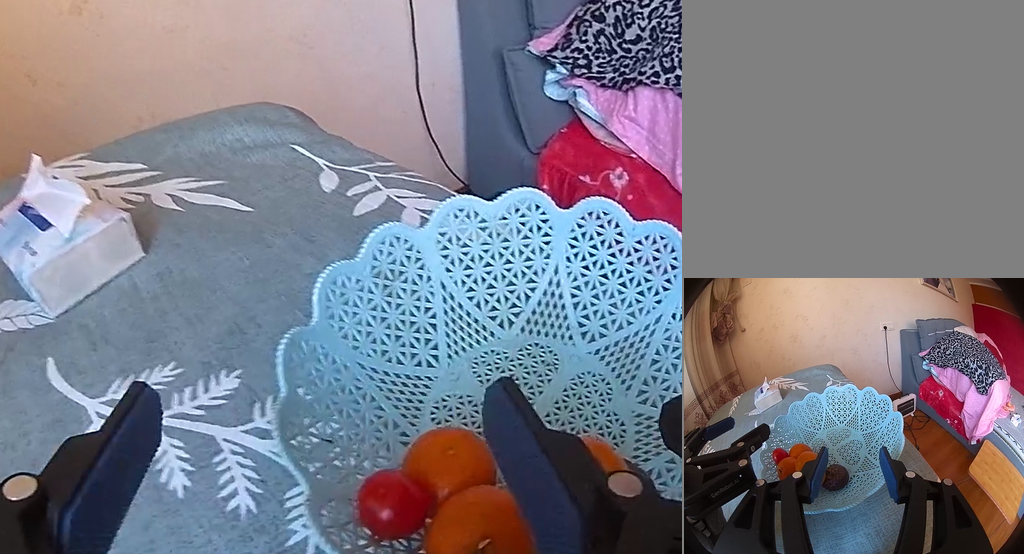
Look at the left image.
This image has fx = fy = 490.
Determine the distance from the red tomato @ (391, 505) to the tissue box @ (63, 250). About 27.0 centimeters
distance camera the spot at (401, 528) About 15.3 centimeters
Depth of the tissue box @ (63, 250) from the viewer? About 30.0 centimeters
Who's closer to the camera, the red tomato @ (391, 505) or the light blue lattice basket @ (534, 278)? The red tomato
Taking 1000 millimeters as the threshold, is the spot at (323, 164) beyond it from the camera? No
